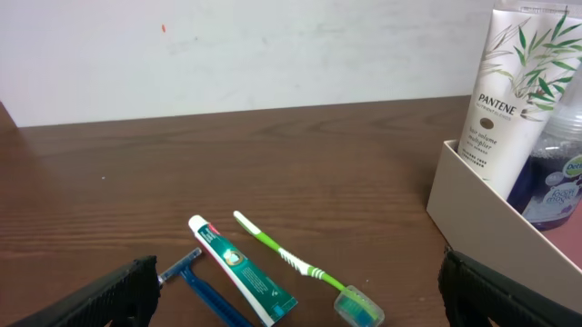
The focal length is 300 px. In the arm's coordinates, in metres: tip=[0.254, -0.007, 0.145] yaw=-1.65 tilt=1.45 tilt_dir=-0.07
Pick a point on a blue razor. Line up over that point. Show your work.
Blue razor: pixel (219, 304)
Spot straight below the gripper: below the image
Gap right in the image ≈ -0.068 m
Gap up in the image ≈ 0.084 m
Image right, in the arm's axes = (cos(yaw), sin(yaw)) = (cos(-1.65), sin(-1.65)) = (-0.079, -0.997)
Image up, in the arm's axes = (-sin(yaw), cos(yaw)) = (0.997, -0.079)
Move = gap right × image right + gap up × image up = -0.068 × (-0.079, -0.997) + 0.084 × (0.997, -0.079) = (0.089, 0.061) m
New position = tip + move = (0.254, -0.007) + (0.089, 0.061) = (0.343, 0.054) m
Length of the move = √(0.089² + 0.061²) = 0.108 m
Lined up to begin with (within 0.02 m)? 0.108 ≥ 0.02, so no
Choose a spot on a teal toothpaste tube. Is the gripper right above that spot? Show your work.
Teal toothpaste tube: pixel (271, 302)
Spot straight below the gripper: below the image
Gap right in the image ≈ -0.023 m
Gap up in the image ≈ 0.082 m
Image right, in the arm's axes = (cos(yaw), sin(yaw)) = (cos(-1.65), sin(-1.65)) = (-0.079, -0.997)
Image up, in the arm's axes = (-sin(yaw), cos(yaw)) = (0.997, -0.079)
Move = gap right × image right + gap up × image up = -0.023 × (-0.079, -0.997) + 0.082 × (0.997, -0.079) = (0.084, 0.016) m
New position = tip + move = (0.254, -0.007) + (0.084, 0.016) = (0.338, 0.009) m
Length of the move = √(0.084² + 0.016²) = 0.086 m
Lined up (within 0.02 m)? 0.086 ≥ 0.02, so no
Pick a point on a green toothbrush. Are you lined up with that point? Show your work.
Green toothbrush: pixel (358, 310)
Spot straight below the gripper: below the image
Gap right in the image ≈ 0.048 m
Gap up in the image ≈ 0.072 m
Image right, in the arm's axes = (cos(yaw), sin(yaw)) = (cos(-1.65), sin(-1.65)) = (-0.079, -0.997)
Image up, in the arm's axes = (-sin(yaw), cos(yaw)) = (0.997, -0.079)
Move = gap right × image right + gap up × image up = 0.048 × (-0.079, -0.997) + 0.072 × (0.997, -0.079) = (0.068, -0.054) m
New position = tip + move = (0.254, -0.007) + (0.068, -0.054) = (0.322, -0.061) m
Length of the move = √(0.068² + (-0.054)²) = 0.087 m
Lined up (within 0.02 m)? 0.087 ≥ 0.02, so no
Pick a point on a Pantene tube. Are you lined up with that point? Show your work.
Pantene tube: pixel (532, 51)
Spot straight below the gripper: below the image
Gap right in the image ≈ 0.162 m
Gap up in the image ≈ 0.146 m
Image right, in the arm's axes = (cos(yaw), sin(yaw)) = (cos(-1.65), sin(-1.65)) = (-0.079, -0.997)
Image up, in the arm's axes = (-sin(yaw), cos(yaw)) = (0.997, -0.079)
Move = gap right × image right + gap up × image up = 0.162 × (-0.079, -0.997) + 0.146 × (0.997, -0.079) = (0.133, -0.173) m
New position = tip + move = (0.254, -0.007) + (0.133, -0.173) = (0.387, -0.180) m
Length of the move = √(0.133² + (-0.173)²) = 0.218 m
Lined up (within 0.02 m)? 0.218 ≥ 0.02, so no
